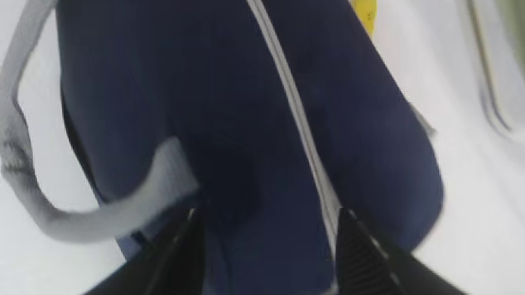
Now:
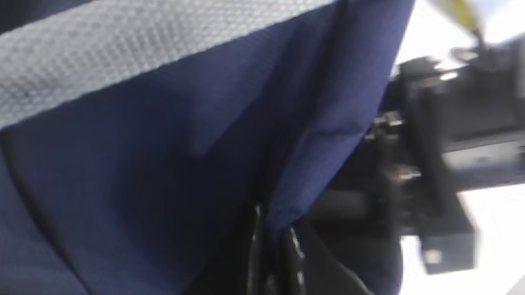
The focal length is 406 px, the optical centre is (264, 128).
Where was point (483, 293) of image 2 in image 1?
out of view
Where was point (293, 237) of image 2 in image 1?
on the gripper
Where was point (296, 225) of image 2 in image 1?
on the gripper
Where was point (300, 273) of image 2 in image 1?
on the gripper
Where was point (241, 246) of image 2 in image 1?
on the gripper
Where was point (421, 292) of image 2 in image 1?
[487, 274]
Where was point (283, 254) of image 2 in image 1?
on the gripper
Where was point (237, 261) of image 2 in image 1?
on the gripper
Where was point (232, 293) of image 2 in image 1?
on the gripper
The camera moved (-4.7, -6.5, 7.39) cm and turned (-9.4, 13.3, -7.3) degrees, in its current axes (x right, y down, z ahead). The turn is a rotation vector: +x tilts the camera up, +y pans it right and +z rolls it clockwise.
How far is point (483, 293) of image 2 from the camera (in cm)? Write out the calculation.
Match in image 1: out of view, so can't triangulate
Depth by eye ≈ 45.8 cm
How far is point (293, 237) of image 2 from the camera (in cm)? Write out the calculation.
Match in image 1: it moves with the camera, so can't triangulate
Depth by eye ≈ 9.5 cm
